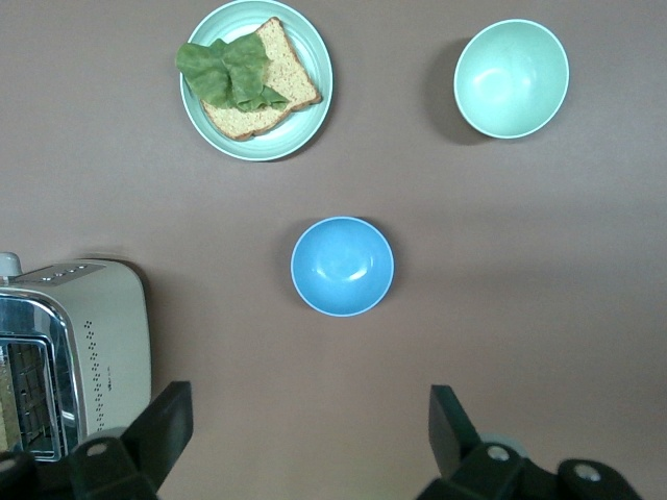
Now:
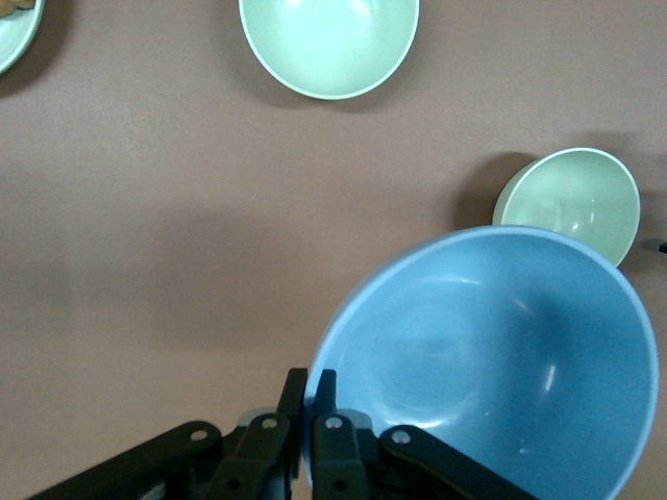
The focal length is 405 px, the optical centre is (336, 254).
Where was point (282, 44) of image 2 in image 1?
[469, 104]
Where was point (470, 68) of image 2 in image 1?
[596, 104]
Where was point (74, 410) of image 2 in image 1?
[323, 358]
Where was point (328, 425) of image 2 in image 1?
on the gripper
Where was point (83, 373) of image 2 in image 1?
[331, 332]
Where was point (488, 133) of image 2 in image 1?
[612, 148]
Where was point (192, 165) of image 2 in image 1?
[406, 187]
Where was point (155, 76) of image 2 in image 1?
[384, 133]
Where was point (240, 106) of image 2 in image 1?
[437, 146]
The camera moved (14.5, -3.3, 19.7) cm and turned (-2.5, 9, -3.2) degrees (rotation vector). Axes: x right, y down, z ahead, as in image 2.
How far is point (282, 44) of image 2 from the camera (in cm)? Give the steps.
Match in image 1: (469, 104)
Lens distortion: small
Corrected for the turn = (469, 104) rotated by (2.5, -9, 3.2) degrees = (411, 96)
Disparity in x = 411 - 282 = 129 px
Pixels from centre = 411 - 336 = 75 px
Depth = (focal length * move right - pixels from centre * move ahead) / disparity = (405 * 14.5 - 75 * 19.7) / 129 = (5872.5 - 1477.5) / 129 = 4395 / 129 = 34.1 cm
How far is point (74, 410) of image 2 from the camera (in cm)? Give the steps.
Match in image 1: (323, 358)
Lens distortion: small
Corrected for the turn = (323, 358) rotated by (2.5, -9, 3.2) degrees = (254, 338)
Disparity in x = 254 - 74 = 180 px
Pixels from centre = 254 - 336 = -82 px
Depth = (focal length * move right - pixels from centre * move ahead) / disparity = (405 * 14.5 - (-82) * 19.7) / 180 = (5872.5 - (-1615.4)) / 180 = 7487.9 / 180 = 41.6 cm
